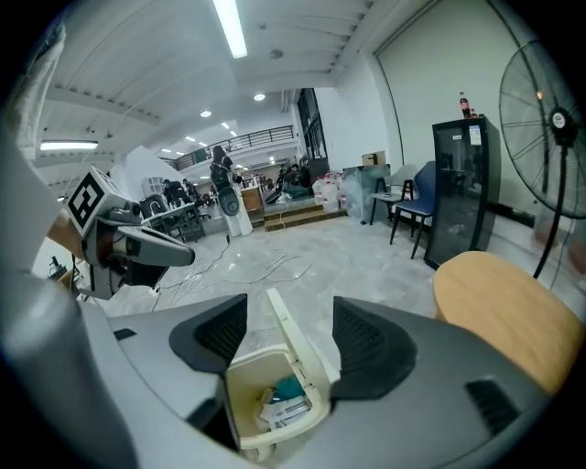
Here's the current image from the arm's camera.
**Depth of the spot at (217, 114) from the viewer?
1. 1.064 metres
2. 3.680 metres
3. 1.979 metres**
2. 3.680 metres

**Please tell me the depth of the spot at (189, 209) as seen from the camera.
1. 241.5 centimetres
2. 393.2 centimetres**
1. 241.5 centimetres

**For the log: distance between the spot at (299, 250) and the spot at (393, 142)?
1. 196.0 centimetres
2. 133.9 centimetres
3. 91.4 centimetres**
1. 196.0 centimetres

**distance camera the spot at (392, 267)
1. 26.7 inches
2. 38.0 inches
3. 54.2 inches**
2. 38.0 inches

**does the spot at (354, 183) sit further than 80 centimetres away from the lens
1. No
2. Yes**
2. Yes

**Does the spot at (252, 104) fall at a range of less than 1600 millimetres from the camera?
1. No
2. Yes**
1. No

